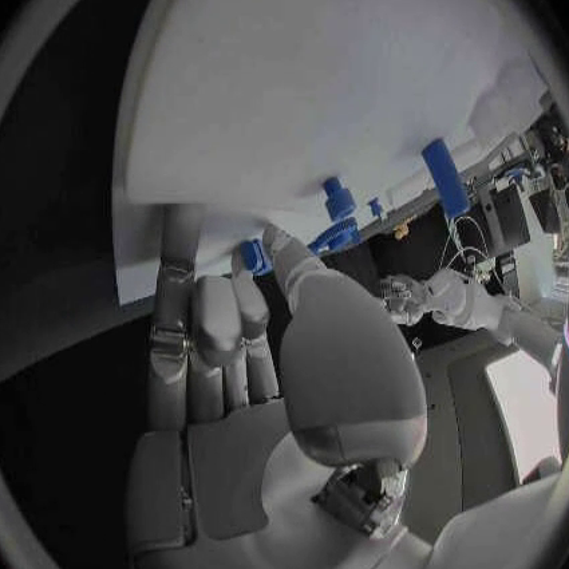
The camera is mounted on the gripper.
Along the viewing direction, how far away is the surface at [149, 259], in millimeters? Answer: 81
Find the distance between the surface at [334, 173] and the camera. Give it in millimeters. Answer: 71
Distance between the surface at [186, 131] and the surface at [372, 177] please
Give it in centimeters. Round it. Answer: 11
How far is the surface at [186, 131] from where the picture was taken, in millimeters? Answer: 26
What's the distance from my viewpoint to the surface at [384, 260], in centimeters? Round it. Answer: 249
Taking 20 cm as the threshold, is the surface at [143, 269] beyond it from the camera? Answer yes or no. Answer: No.
